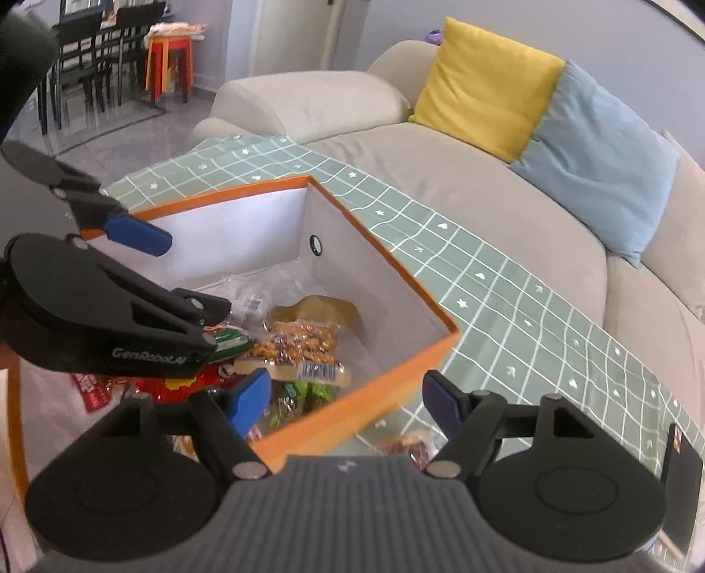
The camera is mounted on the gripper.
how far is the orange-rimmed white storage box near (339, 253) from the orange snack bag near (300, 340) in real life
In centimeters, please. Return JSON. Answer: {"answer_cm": 9.6}
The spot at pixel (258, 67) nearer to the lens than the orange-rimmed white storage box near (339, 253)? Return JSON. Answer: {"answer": false}
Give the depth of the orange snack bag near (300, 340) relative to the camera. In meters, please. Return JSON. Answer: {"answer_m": 0.264}
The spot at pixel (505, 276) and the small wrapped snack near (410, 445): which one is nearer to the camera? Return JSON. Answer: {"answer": "small wrapped snack near (410, 445)"}
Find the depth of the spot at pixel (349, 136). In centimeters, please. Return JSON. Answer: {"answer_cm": 71.8}
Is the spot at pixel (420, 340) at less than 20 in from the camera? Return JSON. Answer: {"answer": true}
